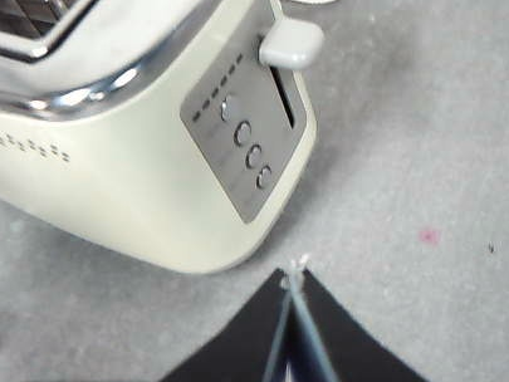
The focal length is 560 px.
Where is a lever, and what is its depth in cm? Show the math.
Pixel: (289, 43)
Endpoints: (265, 37), (318, 51)
Span in pixels = sqrt((318 - 265)^2 + (51 - 37)^2) = 55 px
True span ≈ 2.8 cm
Depth = focal length * true span / span in pixels = 560 * 2.8 / 55 = 28.5 cm
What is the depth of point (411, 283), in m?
0.341
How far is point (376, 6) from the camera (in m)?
0.478
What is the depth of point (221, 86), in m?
0.268
